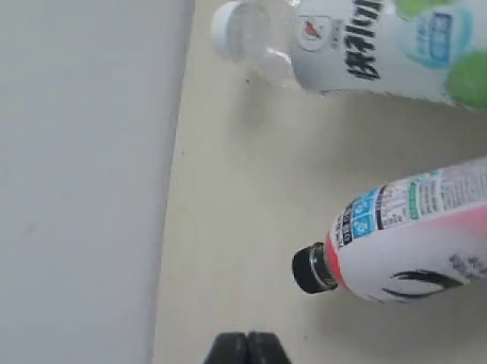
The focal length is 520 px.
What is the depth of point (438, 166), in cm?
31.9
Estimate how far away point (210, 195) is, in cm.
45.5
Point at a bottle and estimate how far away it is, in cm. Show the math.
Pixel: (432, 233)
Edge pixels: (433, 172), (475, 280)
Size in the image = sqrt((475 - 433)^2 + (280 - 172)^2) = 116 px
True size ≈ 5.8 cm
Distance = focal length * true size / size in the image = 520 * 5.8 / 116 = 26.0 cm
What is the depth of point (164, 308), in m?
0.510
